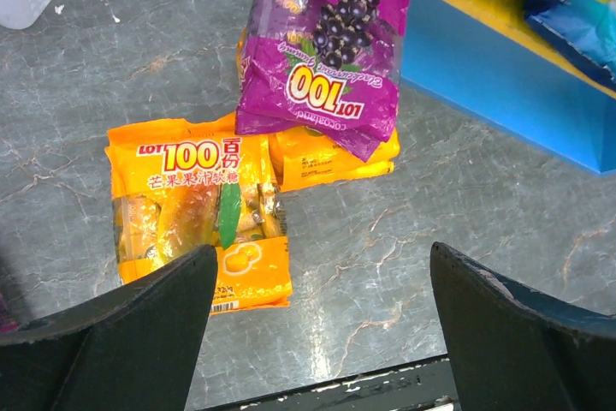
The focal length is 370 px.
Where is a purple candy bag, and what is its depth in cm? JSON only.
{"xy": [322, 44], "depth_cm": 29.6}
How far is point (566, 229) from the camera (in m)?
0.512
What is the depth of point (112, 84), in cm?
35.1
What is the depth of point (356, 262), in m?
0.402
